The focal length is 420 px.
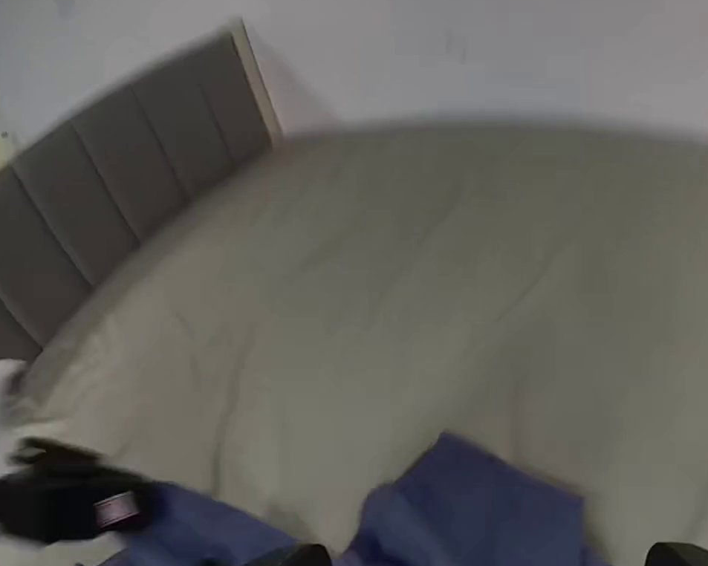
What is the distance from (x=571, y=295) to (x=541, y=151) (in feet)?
1.028

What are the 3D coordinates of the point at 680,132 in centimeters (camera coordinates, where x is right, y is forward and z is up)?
(49.0, 51.6, 27.6)

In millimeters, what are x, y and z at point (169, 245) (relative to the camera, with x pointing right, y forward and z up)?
(-350, 767, 80)

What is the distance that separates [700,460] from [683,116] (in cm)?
67.1

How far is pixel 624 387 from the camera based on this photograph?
24.6cm

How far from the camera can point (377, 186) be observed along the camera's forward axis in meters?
0.612

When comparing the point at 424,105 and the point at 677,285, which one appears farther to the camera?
the point at 424,105

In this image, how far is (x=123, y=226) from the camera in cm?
88.9

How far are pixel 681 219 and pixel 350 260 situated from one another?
1.223 ft

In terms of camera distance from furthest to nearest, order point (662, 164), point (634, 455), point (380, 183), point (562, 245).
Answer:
point (380, 183), point (662, 164), point (562, 245), point (634, 455)

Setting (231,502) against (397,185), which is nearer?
(231,502)

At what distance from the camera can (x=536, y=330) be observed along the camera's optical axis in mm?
316

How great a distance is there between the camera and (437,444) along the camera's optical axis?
0.881 ft

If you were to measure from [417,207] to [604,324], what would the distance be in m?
0.290

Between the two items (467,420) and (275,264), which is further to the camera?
(275,264)

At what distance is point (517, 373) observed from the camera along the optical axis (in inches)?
11.49

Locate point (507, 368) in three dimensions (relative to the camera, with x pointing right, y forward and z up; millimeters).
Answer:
(115, 299, -63)

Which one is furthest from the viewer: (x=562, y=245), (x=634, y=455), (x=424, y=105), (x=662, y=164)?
(x=424, y=105)

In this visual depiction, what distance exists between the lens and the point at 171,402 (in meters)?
0.424

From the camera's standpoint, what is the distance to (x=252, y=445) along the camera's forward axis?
33.8 centimetres

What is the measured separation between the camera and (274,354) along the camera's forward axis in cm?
41.2

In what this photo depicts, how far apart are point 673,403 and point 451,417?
16.3 centimetres

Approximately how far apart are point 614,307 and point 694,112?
554 millimetres
